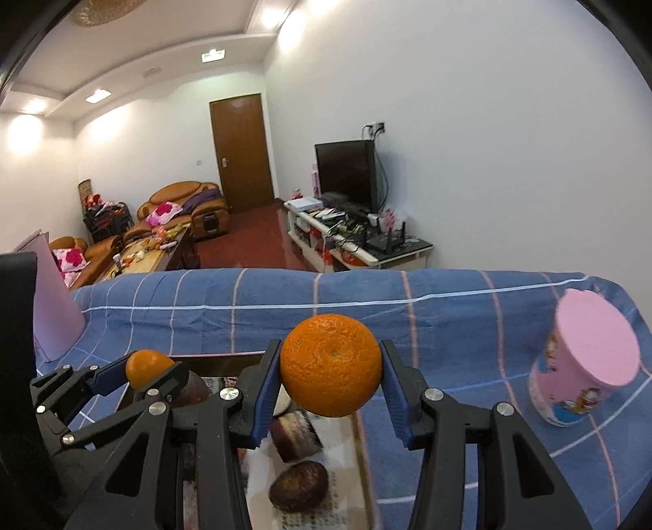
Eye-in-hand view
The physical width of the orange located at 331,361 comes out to 4.2 centimetres.
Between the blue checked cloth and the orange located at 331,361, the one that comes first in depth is the orange.
